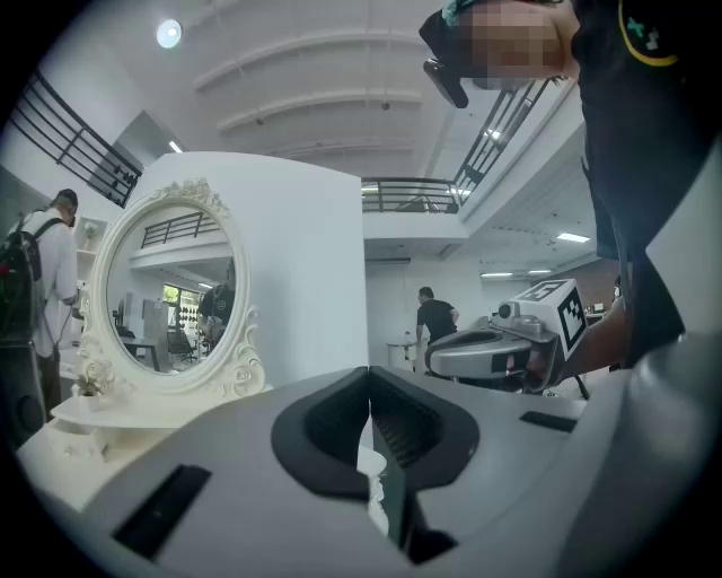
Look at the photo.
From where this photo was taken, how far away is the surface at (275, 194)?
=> 97.1 cm
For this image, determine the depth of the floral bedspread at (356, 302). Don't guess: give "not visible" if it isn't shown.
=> not visible
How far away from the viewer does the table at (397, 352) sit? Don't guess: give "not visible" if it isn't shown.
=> 305.5 cm
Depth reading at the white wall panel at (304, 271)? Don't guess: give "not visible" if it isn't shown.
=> 87.9 cm
